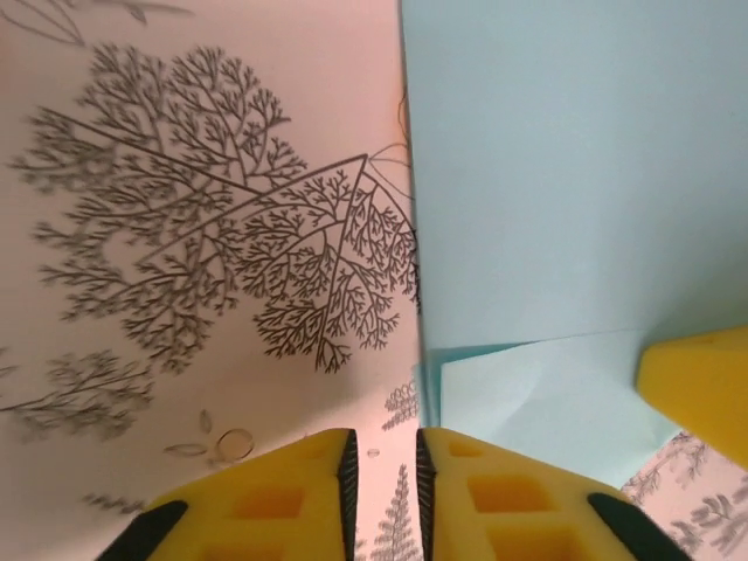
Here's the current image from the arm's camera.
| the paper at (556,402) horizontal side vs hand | right |
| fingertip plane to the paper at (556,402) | 1.4 inches |
